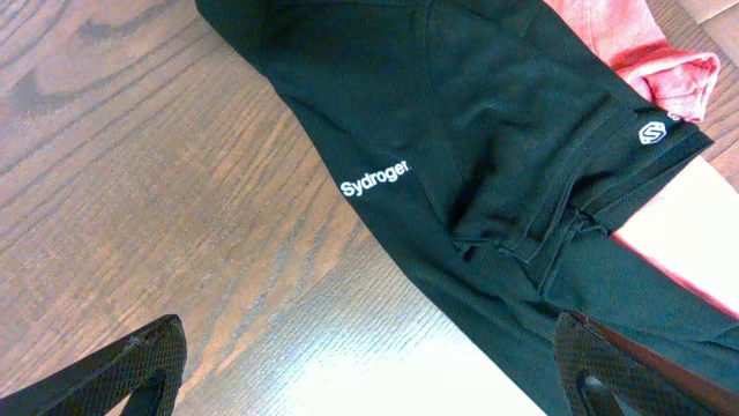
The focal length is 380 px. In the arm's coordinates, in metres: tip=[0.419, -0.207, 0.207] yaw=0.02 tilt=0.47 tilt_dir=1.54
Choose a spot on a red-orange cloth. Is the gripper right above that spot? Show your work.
Red-orange cloth: at (671, 74)
Spot straight below the gripper: (360, 260)
Offset right in the image ≈ 0.240 m
Offset up in the image ≈ 0.147 m
Image right, in the arm's axes = (cos(yaw), sin(yaw)) = (cos(0.02), sin(0.02)) = (1.000, 0.020)
Image up, in the arm's axes = (-sin(yaw), cos(yaw)) = (-0.020, 1.000)
Move = offset right × image right + offset up × image up = 0.240 × (1.000, 0.020) + 0.147 × (-0.020, 1.000) = (0.237, 0.152) m
New position = tip + move = (0.419, -0.207) + (0.237, 0.152) = (0.656, -0.055) m
Distance to move = √(0.237² + 0.152²) = 0.282 m
Lined up (within 0.02 m)? 0.282 ≥ 0.02, so no
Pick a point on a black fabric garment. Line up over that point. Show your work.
Black fabric garment: at (497, 150)
Spot straight below the gripper: (360, 260)
Offset right in the image ≈ 0.106 m
Offset up in the image ≈ 0.088 m
Image right, in the arm's axes = (cos(yaw), sin(yaw)) = (cos(0.02), sin(0.02)) = (1.000, 0.020)
Image up, in the arm's axes = (-sin(yaw), cos(yaw)) = (-0.020, 1.000)
Move = offset right × image right + offset up × image up = 0.106 × (1.000, 0.020) + 0.088 × (-0.020, 1.000) = (0.104, 0.090) m
New position = tip + move = (0.419, -0.207) + (0.104, 0.090) = (0.523, -0.117) m
Distance to move = √(0.104² + 0.090²) = 0.138 m
Lined up already (within 0.02 m)? 0.138 ≥ 0.02, so no
